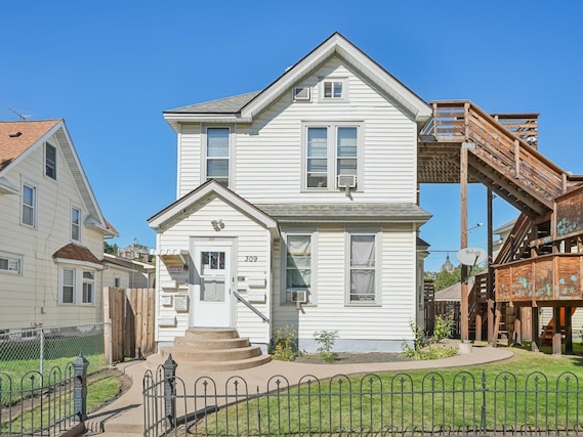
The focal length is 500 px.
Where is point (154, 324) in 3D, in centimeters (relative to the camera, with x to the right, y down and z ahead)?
(-361, 280, 1312)

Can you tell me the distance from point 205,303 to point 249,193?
3623mm

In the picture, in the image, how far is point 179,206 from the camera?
12.6 metres

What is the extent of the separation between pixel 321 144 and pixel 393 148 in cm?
212

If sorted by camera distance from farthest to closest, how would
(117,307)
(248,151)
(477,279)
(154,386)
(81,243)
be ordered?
1. (81,243)
2. (477,279)
3. (248,151)
4. (117,307)
5. (154,386)

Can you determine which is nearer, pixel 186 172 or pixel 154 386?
pixel 154 386

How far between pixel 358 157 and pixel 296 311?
4.79 metres

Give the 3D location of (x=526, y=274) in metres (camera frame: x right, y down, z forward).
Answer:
(6.39, 1.53, 13.61)

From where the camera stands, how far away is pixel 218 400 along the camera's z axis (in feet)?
26.5

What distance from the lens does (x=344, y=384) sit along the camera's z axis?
9105mm

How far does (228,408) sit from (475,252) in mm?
8792

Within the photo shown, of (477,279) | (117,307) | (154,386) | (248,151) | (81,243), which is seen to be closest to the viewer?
(154,386)

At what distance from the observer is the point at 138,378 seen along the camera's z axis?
396 inches

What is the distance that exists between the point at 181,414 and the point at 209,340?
14.3ft

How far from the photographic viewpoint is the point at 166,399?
664 centimetres

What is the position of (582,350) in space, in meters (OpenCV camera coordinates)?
(8.67, 3.94, 14.89)

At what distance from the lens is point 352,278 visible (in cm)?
1392

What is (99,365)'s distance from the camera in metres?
11.6

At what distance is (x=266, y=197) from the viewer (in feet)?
48.2

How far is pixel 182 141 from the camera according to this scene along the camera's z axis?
15.0 metres

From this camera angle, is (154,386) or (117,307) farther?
(117,307)

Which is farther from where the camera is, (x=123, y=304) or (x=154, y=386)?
(x=123, y=304)

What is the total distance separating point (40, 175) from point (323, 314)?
12.0 metres
